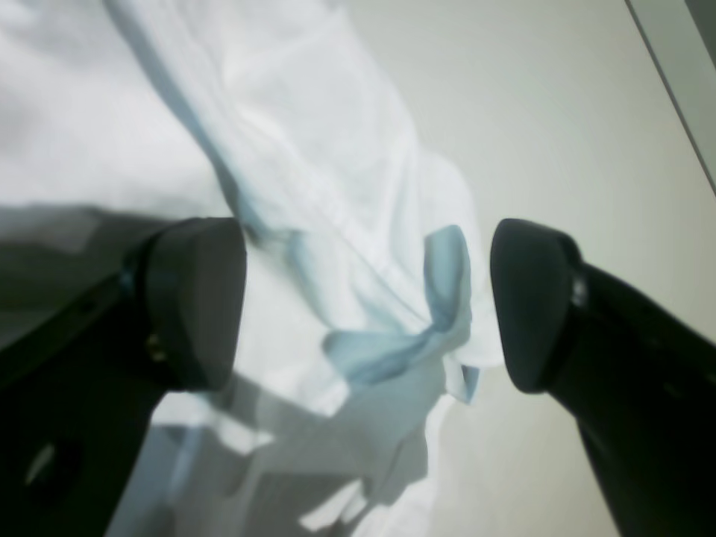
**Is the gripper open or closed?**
The gripper is open, with a wide gap between its fingers.

**How far off is the surface at 350,40 from the point located at 298,149? I need it in millimeters. Answer in a sentence.**
I get 45mm.

**which of the surface at 50,201 and the point located at 298,149 does the camera see from farther away
Answer in a sentence.**
It would be the point located at 298,149.

**Which has the larger depth value, the surface at 482,106 or the surface at 350,40? Answer in a sentence.**
I think the surface at 482,106.

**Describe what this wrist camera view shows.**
A crumpled piece of white or pale blue fabric lies on a plain light-coloured surface, with folds and shadows across it. Two dark gripper fingers reach in from the left and right sides of the picture.

